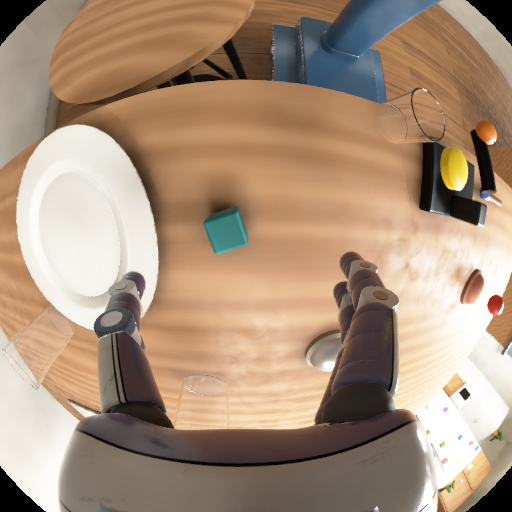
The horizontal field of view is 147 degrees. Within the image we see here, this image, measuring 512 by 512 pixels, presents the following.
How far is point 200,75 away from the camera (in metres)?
0.639

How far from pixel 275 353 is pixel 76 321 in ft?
0.965

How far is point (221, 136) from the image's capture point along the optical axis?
0.498 ft

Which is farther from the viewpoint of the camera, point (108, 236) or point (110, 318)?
point (108, 236)

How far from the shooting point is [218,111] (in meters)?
0.143

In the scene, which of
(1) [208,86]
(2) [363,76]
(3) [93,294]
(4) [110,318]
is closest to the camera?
(4) [110,318]

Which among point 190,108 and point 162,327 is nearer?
point 190,108

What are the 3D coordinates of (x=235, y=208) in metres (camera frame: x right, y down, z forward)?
(-0.017, -0.039, 0.161)

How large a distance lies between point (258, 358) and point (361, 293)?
0.729 feet

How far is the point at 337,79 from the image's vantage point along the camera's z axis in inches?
19.27

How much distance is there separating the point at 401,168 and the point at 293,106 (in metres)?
0.138

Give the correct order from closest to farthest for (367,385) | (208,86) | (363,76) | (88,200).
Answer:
(367,385) < (208,86) < (88,200) < (363,76)

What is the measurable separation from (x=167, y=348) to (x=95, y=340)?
14.0cm

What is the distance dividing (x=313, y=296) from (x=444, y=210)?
210mm

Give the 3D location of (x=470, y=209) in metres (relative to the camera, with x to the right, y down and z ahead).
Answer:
(0.256, -0.055, 0.133)

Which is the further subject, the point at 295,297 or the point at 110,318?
the point at 295,297

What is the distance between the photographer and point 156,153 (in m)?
0.151

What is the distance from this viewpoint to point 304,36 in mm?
406

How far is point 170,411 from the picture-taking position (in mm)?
317

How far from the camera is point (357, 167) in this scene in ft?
0.552

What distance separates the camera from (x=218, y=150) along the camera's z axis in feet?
0.513

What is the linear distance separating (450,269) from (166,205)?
43.4 cm

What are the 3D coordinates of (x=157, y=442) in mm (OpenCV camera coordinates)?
(-18, 34, 22)
